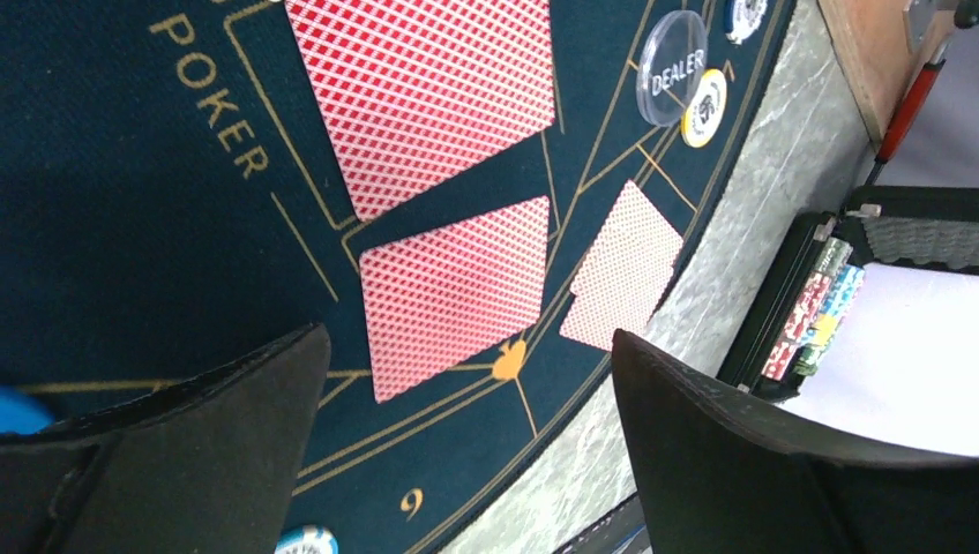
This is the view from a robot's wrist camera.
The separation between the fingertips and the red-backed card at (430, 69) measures 8.1 centimeters.
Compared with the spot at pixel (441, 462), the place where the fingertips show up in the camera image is higher.
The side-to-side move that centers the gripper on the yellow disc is 12.0 centimeters to the right.
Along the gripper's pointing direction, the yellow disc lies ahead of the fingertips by 15.8 centimeters.
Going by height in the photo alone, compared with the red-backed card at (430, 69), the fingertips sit lower.
